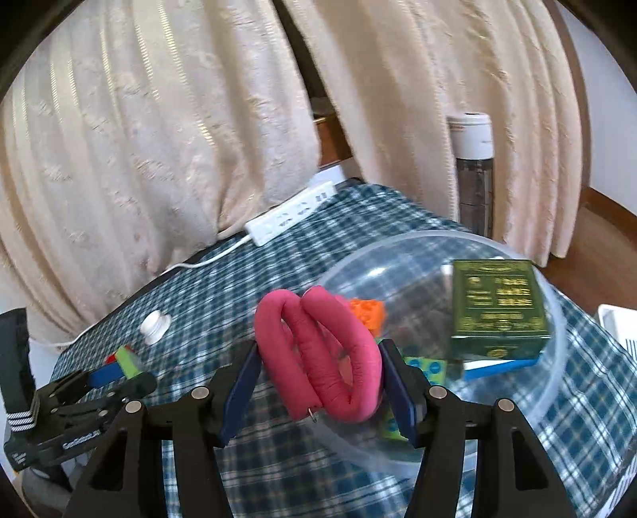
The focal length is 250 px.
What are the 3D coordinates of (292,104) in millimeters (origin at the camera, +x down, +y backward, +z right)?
(-295, -332, -46)

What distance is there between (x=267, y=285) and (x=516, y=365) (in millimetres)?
299

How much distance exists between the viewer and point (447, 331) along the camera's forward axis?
0.608ft

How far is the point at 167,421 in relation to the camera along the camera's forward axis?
0.203 ft

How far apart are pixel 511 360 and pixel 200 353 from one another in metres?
0.32

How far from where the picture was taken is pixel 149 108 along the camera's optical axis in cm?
26.7

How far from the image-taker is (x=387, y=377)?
9.7 cm

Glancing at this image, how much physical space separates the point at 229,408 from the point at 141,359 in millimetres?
354

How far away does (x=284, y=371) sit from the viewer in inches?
4.06

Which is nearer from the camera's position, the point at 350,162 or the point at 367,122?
the point at 367,122

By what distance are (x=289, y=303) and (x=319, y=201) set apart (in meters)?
0.37

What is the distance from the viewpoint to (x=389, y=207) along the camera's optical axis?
0.38m

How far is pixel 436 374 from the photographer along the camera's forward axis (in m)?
0.15

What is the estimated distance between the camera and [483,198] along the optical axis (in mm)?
486

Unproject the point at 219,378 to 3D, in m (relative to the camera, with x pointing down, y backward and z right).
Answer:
(0.038, -0.084, -0.039)

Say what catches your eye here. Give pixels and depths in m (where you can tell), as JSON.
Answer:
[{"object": "clear plastic bowl", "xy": [550, 383]}, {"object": "orange brick", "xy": [368, 313], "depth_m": 0.207}]

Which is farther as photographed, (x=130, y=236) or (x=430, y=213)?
(x=130, y=236)

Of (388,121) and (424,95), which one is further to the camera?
(388,121)
